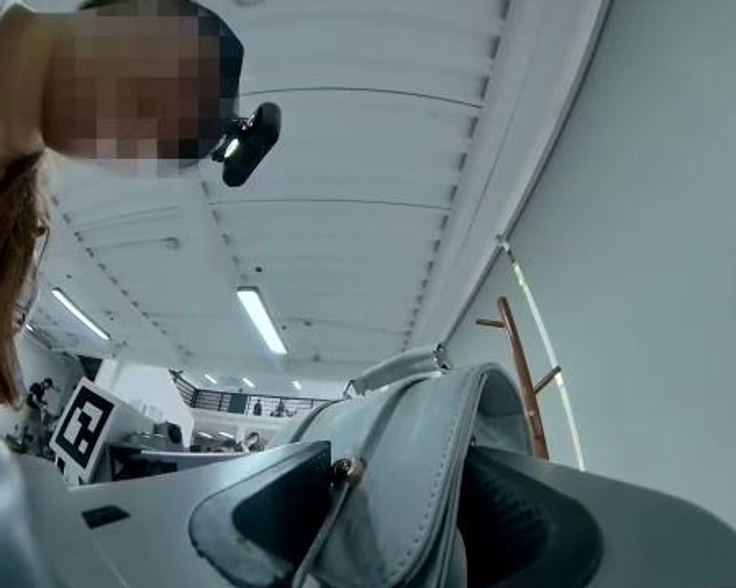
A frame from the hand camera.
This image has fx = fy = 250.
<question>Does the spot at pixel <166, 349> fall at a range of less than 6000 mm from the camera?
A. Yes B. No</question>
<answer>A</answer>
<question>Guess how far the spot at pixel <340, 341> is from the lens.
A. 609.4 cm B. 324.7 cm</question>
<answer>B</answer>
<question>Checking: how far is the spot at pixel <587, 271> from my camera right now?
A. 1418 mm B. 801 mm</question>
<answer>B</answer>
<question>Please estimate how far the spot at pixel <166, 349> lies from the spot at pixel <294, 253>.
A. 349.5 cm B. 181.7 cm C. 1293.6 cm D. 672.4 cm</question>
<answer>A</answer>
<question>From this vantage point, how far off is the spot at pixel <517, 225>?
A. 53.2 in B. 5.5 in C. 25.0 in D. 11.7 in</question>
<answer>A</answer>
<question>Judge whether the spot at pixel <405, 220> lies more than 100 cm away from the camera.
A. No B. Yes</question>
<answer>B</answer>
